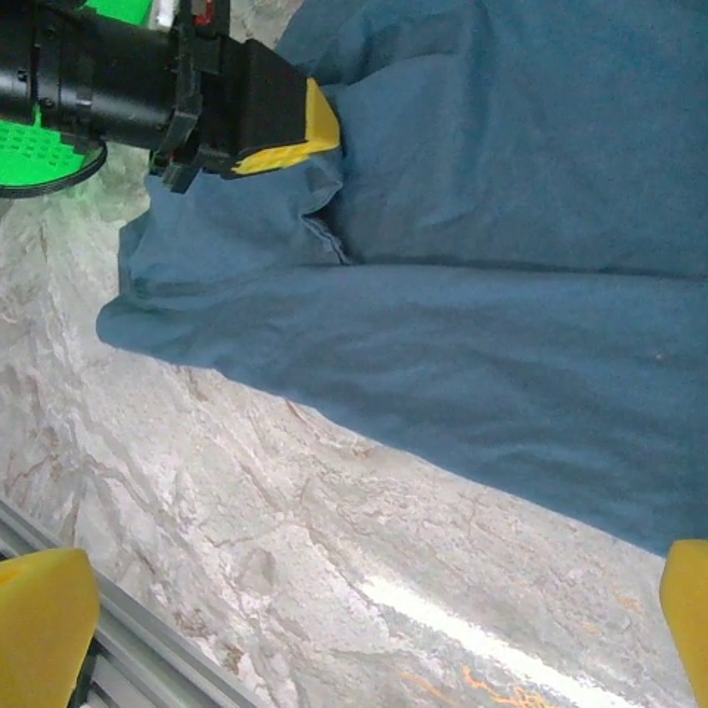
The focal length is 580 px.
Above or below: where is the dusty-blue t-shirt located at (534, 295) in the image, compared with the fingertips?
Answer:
Above.
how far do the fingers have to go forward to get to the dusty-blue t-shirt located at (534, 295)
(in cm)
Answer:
Around 20.2cm.
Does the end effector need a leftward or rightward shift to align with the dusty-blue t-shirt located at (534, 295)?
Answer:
Right.
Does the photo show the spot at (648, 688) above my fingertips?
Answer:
No.
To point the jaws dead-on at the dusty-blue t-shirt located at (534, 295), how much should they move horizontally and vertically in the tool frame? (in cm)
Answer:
Right 8.0cm / down 2.4cm.
